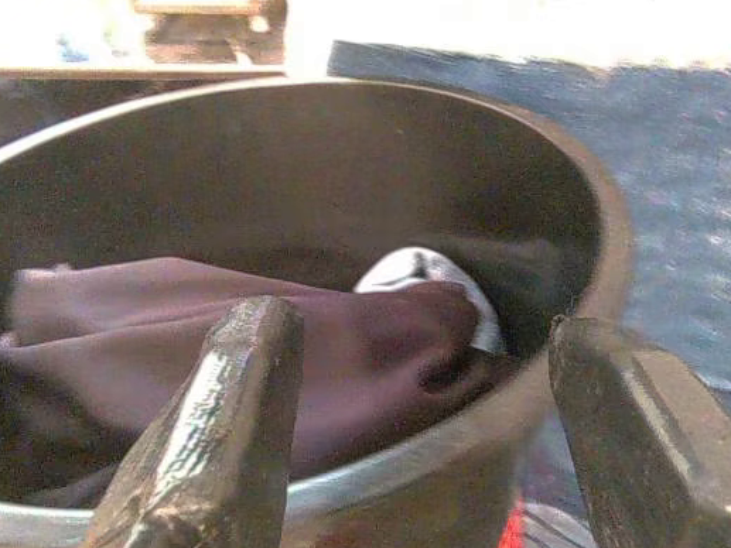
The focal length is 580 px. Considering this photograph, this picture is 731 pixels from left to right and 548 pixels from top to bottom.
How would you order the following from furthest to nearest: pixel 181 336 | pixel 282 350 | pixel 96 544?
pixel 181 336 → pixel 282 350 → pixel 96 544

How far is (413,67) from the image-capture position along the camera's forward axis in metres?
0.342

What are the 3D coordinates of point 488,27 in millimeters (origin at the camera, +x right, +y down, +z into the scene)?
(66, -134, 309)

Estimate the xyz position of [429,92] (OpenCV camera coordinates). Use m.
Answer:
(0.036, -0.104, 0.329)

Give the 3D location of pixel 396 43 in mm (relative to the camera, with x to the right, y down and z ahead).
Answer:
(18, -135, 335)

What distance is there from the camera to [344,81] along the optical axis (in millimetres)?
355

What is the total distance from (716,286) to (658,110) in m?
0.125

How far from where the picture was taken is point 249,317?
0.085m

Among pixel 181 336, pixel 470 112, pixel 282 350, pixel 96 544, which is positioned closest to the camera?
pixel 96 544

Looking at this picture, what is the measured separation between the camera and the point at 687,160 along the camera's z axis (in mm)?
322

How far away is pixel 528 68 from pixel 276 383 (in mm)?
294

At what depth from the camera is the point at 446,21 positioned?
315mm

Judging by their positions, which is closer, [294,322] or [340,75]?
[294,322]

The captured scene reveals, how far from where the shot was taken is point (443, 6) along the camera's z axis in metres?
0.309

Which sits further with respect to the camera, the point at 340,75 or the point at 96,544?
the point at 340,75

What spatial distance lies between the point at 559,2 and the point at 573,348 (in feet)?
0.835

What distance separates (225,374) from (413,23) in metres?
0.299

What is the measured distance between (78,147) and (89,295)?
0.106 meters

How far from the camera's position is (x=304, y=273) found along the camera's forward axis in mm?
413

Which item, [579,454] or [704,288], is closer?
[579,454]

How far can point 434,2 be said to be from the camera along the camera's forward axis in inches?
12.18

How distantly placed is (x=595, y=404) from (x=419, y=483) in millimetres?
46

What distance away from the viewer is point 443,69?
337 millimetres
